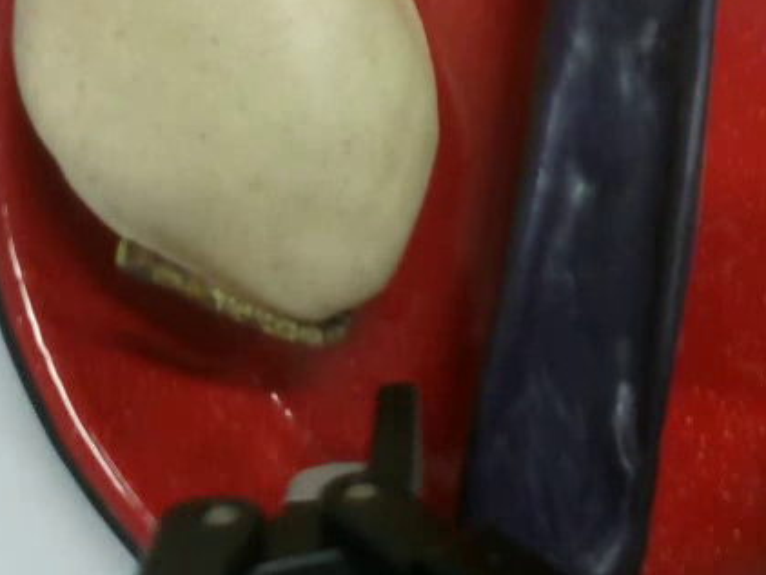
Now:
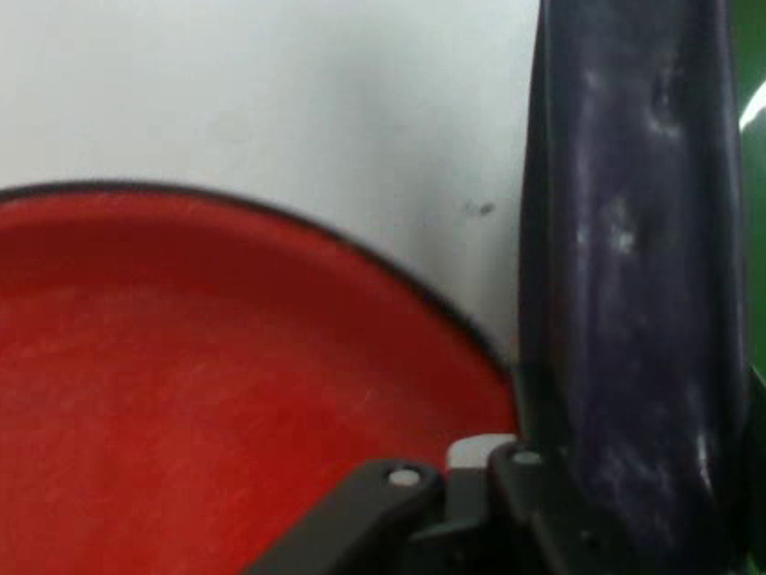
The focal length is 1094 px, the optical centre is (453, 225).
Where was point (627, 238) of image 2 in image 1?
moved
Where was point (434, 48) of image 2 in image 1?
out of view
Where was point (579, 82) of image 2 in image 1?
moved
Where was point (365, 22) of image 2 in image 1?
out of view
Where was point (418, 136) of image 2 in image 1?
out of view
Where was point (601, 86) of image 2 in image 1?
moved
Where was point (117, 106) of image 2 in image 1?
out of view
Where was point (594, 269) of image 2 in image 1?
moved
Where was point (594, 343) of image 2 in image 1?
moved
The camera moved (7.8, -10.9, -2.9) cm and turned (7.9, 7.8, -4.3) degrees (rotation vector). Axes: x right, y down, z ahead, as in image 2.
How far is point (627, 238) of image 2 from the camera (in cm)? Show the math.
In image 1: it moved, so can't triangulate
Estimated depth ~ 16.0 cm
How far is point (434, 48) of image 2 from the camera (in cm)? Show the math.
In image 1: out of view, so can't triangulate
Estimated depth ~ 29.7 cm
